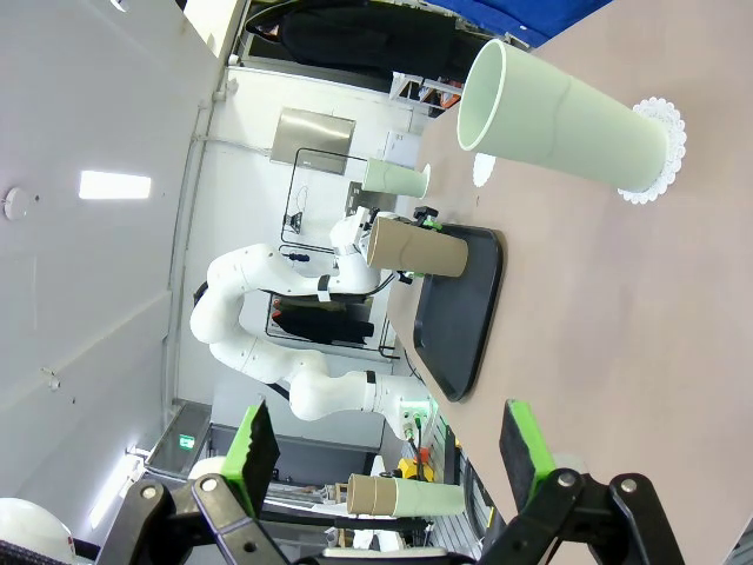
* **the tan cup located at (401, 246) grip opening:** 7.0 centimetres.
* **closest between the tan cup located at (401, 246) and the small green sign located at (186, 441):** The tan cup.
